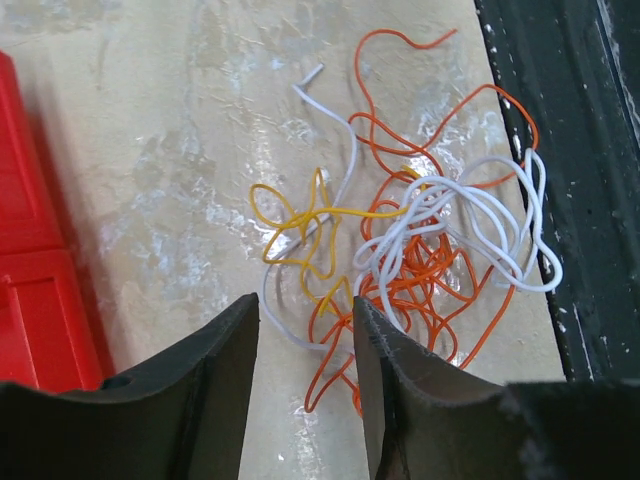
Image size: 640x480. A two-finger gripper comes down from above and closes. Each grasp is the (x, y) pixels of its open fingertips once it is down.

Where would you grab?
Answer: [[359, 296], [503, 184]]

